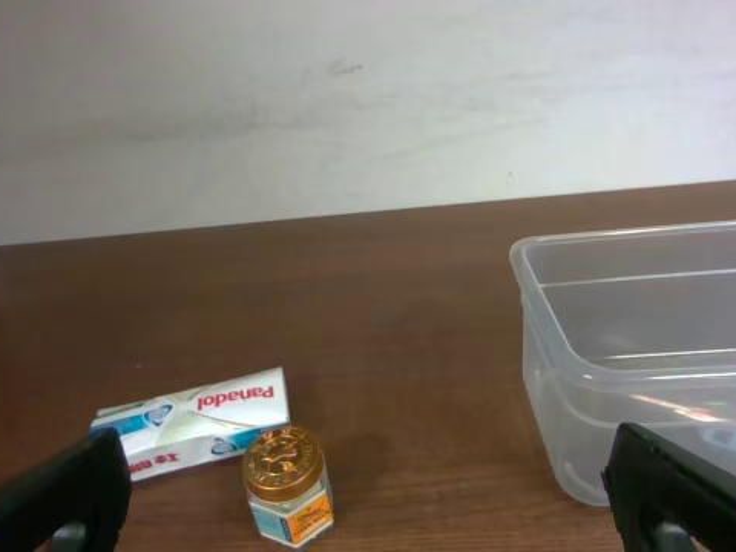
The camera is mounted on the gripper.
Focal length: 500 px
depth order point (647,512) vs point (387,321) - farther	point (387,321)
viewer distance to point (473,512) (cm)	26.2
distance from camera to point (451,192) (cm)	61.8
camera-to-point (290,321) distance (cm)	43.9
camera range to point (338,137) (cm)	58.8
point (351,402) distance from lens (cm)	34.4
